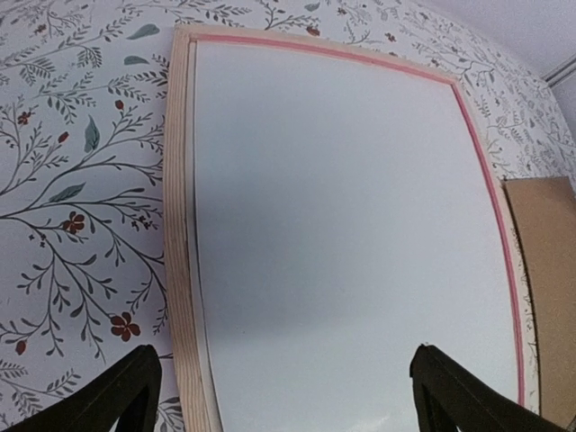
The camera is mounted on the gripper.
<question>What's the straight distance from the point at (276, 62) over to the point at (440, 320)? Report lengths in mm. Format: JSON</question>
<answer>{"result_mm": 273}</answer>
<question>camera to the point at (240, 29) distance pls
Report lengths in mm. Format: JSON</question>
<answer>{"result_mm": 252}</answer>
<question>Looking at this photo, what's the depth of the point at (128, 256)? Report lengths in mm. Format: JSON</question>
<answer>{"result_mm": 177}</answer>
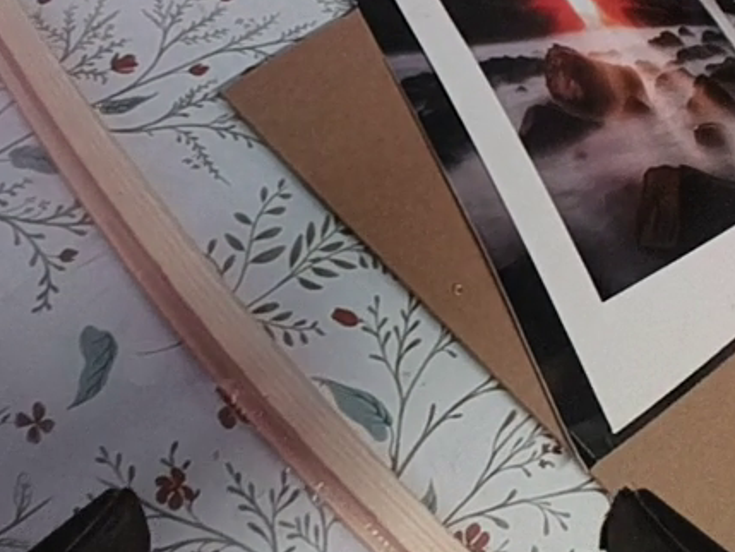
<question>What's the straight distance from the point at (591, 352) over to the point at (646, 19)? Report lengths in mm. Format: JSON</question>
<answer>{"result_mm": 236}</answer>
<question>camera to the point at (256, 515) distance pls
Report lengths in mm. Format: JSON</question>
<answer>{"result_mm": 176}</answer>
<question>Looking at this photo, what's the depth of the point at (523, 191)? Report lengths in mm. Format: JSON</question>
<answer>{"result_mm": 241}</answer>
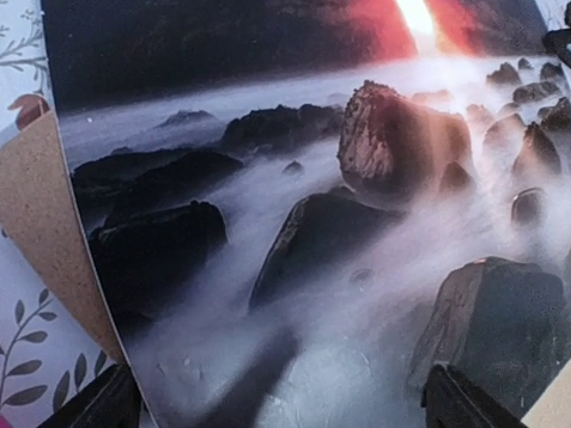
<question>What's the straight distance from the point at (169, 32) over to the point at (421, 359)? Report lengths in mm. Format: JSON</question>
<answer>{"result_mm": 144}</answer>
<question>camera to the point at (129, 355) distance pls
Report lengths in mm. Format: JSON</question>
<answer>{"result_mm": 99}</answer>
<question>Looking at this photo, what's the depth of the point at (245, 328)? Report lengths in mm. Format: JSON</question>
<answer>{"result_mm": 113}</answer>
